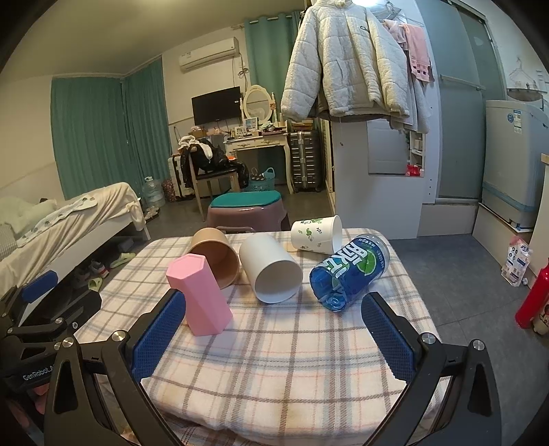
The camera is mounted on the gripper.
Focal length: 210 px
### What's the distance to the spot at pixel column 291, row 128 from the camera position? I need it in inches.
Approx. 85.5 in.

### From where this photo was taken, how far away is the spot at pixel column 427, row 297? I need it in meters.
Approx. 0.799 m.

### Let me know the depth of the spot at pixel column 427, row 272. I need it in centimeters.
Approx. 94.8 cm.

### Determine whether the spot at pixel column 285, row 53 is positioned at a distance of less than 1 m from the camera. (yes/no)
No.

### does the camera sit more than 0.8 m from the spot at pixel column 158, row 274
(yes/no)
No.

